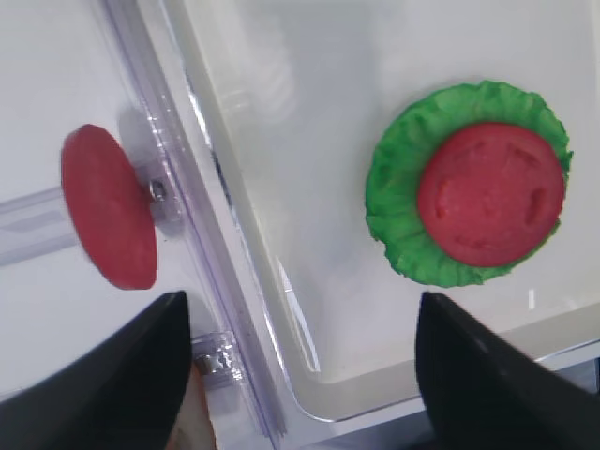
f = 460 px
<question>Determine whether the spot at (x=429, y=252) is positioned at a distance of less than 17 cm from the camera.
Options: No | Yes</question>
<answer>No</answer>
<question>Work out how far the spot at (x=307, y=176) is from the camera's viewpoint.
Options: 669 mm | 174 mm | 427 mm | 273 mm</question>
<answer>273 mm</answer>
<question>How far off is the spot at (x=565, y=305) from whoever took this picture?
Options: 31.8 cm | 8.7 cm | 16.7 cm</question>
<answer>31.8 cm</answer>
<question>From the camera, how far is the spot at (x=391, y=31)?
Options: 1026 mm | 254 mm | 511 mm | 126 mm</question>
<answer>254 mm</answer>
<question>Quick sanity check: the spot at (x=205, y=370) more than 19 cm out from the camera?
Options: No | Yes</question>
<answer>Yes</answer>
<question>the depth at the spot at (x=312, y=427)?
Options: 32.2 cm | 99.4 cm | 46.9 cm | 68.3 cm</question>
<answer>32.2 cm</answer>
